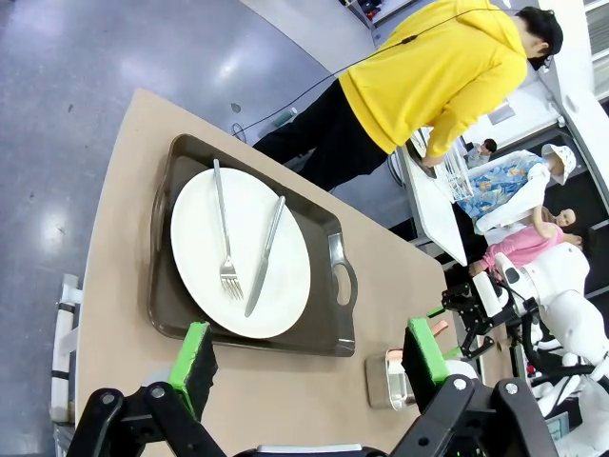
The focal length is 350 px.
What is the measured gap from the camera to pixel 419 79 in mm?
917

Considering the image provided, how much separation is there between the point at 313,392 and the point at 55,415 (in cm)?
79.7

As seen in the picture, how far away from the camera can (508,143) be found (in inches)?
137.46

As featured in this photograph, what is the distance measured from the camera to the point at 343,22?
3096mm

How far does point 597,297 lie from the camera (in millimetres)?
2724

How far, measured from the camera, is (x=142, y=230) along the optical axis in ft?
1.288

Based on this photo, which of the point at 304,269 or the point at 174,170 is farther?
the point at 304,269

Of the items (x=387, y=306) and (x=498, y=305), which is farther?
(x=387, y=306)

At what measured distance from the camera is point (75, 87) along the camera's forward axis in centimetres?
112.3

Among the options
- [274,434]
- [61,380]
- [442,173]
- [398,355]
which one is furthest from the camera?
[442,173]

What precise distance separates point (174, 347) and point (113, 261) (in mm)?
122

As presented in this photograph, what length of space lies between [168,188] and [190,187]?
30 millimetres

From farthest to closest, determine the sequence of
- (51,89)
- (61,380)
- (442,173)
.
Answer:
(442,173) > (51,89) > (61,380)

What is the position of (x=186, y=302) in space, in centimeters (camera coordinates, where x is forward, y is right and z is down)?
(40.3, -14.3, 8.4)

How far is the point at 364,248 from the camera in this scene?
0.813 metres

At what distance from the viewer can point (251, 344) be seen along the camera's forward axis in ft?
1.461

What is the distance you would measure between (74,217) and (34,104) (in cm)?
50.2

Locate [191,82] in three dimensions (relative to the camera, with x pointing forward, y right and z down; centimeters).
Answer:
(166.4, -59.9, -80.9)

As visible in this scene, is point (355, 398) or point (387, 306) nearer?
point (355, 398)

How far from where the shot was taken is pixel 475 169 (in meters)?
1.859

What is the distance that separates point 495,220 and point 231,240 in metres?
1.782

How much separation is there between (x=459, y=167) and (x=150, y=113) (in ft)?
6.165

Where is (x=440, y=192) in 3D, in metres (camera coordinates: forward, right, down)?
(1.707, 0.715, -0.214)
